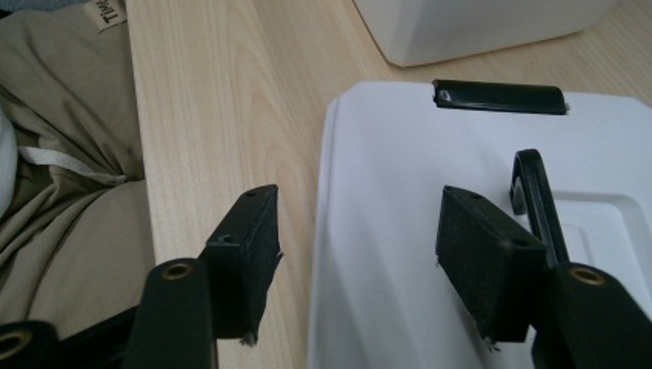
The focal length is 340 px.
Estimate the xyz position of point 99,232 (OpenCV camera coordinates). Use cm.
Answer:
(-17.6, 3.8, 25.8)

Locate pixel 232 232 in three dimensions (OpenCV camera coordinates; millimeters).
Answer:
(-21, 11, 75)

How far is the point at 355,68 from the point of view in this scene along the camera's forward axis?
21.6 cm

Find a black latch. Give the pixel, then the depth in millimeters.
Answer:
(500, 97), 170 millimeters

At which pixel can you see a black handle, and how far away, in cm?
[537, 200], 9.1 cm

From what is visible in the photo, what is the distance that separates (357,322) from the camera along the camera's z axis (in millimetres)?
127

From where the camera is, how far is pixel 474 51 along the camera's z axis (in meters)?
0.21

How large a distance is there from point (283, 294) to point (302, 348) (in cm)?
2.5

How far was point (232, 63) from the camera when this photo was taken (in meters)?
0.21

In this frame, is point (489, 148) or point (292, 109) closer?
point (489, 148)

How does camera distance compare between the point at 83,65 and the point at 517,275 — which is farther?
the point at 83,65

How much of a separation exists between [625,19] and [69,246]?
0.45 m

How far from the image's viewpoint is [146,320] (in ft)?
0.18

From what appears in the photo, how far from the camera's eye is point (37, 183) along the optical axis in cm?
27.4

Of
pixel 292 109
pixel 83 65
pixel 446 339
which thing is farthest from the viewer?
pixel 83 65

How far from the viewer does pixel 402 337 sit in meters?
0.12

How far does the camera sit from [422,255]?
138 mm

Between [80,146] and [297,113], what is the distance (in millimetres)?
232

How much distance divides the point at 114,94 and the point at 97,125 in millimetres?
33
